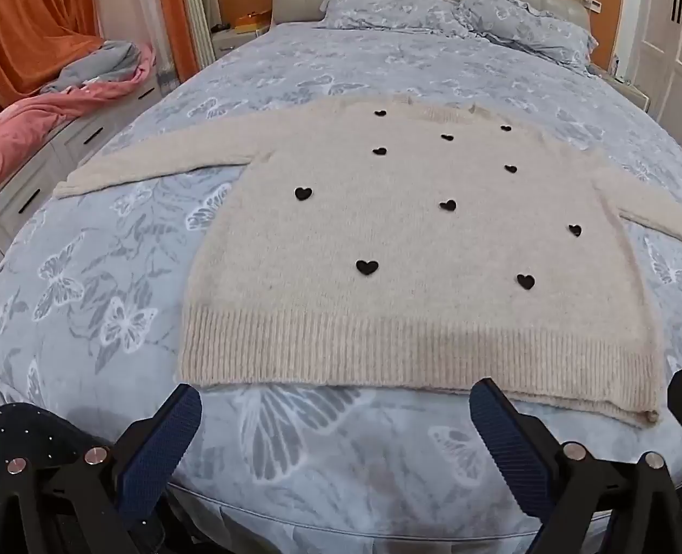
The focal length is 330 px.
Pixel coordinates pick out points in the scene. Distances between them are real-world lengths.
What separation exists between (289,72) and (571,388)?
2.833 feet

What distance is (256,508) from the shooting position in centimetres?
19.3

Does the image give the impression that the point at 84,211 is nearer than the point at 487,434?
No

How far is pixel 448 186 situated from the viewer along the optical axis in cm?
37.8

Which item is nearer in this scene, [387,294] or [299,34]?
[387,294]

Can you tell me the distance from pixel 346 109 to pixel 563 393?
0.526m

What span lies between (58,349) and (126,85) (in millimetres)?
1596

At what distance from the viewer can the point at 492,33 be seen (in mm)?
1132

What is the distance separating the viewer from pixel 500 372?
0.764 ft

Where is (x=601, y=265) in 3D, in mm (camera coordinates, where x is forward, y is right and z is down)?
(291, 295, -16)

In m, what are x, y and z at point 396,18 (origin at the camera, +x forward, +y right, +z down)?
(1.148, 0.258, -1.161)

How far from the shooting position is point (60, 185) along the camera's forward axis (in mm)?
436

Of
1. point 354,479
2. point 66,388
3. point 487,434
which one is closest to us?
point 487,434

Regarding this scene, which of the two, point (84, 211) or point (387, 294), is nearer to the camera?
point (387, 294)

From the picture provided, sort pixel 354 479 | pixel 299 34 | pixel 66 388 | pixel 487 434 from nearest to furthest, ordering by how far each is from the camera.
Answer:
pixel 487 434 < pixel 354 479 < pixel 66 388 < pixel 299 34

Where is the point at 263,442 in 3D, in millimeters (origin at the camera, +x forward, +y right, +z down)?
(216, -55, 120)

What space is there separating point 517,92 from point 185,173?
797mm

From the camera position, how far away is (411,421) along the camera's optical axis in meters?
0.223

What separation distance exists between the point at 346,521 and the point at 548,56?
70.18 inches

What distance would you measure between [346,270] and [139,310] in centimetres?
21.0

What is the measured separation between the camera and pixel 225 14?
1.673 m

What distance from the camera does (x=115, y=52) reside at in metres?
1.114

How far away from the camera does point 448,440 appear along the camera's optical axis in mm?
212
